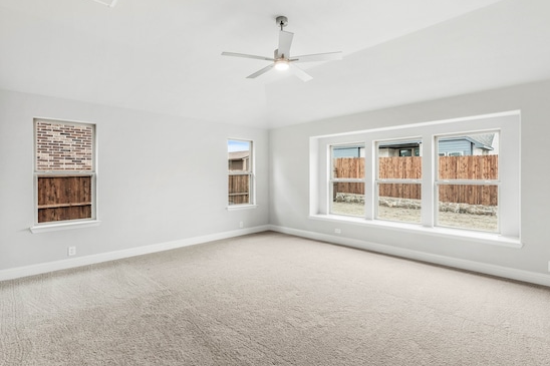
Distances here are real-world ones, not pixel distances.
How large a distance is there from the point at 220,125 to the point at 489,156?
15.4ft

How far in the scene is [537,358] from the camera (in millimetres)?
2138

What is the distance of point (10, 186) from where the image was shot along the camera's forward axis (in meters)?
3.98

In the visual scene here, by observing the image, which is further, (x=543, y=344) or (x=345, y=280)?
(x=345, y=280)

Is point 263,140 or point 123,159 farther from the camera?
point 263,140

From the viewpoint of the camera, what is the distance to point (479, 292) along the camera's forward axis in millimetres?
3331

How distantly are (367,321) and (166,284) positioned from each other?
2424 millimetres

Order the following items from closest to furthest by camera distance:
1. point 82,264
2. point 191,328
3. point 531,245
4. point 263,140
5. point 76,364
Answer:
point 76,364 → point 191,328 → point 531,245 → point 82,264 → point 263,140

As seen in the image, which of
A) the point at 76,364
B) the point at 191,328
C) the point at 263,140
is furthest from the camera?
the point at 263,140

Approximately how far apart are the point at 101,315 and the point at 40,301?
34.5 inches

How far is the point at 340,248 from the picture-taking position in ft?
17.7

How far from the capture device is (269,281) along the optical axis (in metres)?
3.84

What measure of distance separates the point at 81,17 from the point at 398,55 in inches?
142

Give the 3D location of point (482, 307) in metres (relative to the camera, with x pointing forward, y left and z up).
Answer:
(2.96, -2.10, -1.26)

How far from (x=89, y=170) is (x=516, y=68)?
588 cm

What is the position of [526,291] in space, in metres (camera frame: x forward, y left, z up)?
(3.31, -2.87, -1.24)

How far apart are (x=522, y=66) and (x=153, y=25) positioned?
4.18 m

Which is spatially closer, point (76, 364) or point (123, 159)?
point (76, 364)

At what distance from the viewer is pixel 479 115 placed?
3.97 meters

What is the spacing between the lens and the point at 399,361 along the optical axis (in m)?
2.16

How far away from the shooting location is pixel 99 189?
4.67 meters

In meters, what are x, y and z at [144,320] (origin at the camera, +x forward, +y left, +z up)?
(2.88, 1.21, -1.28)

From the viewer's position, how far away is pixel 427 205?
15.6 ft
